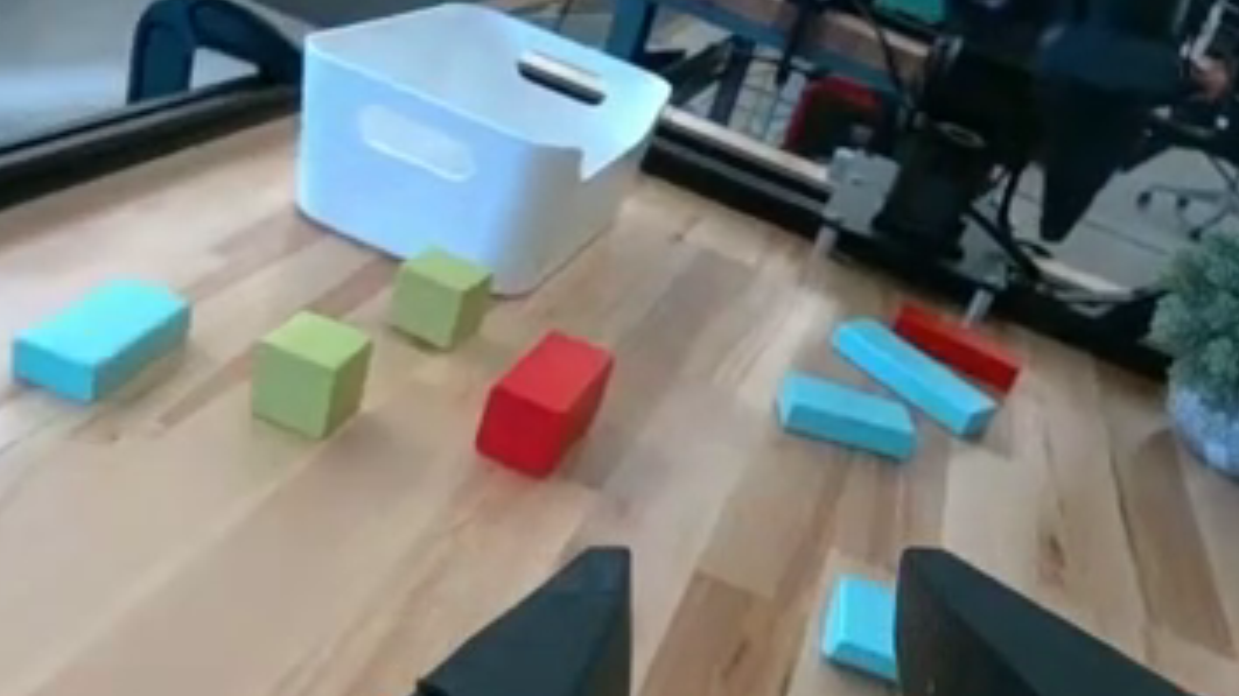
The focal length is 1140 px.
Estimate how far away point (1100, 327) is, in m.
0.72
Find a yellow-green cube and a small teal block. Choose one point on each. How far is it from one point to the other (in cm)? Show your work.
Yellow-green cube: pixel (309, 358), depth ≈ 38.0 cm
Small teal block: pixel (78, 358), depth ≈ 36.3 cm
Gap across the image ≈ 6.9 cm
Depth gap = 38.0 − 36.3 = 1.7 cm
Total distance = √(gap across the image² + depth gap²) = √(6.9² + 1.7²) = 7.1 cm
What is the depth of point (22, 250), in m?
0.43
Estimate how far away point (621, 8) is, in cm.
169.3
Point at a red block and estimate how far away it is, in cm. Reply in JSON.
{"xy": [544, 400], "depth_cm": 40.5}
